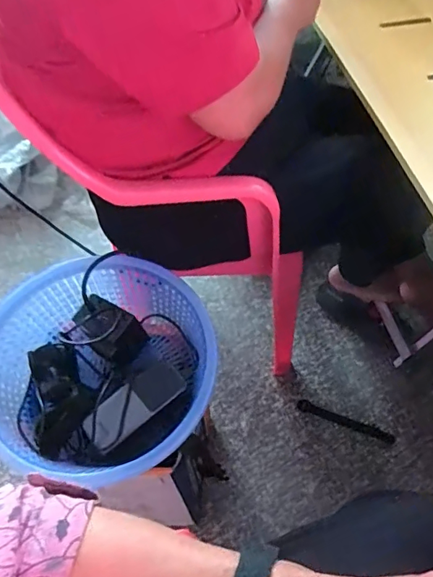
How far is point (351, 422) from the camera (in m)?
0.966
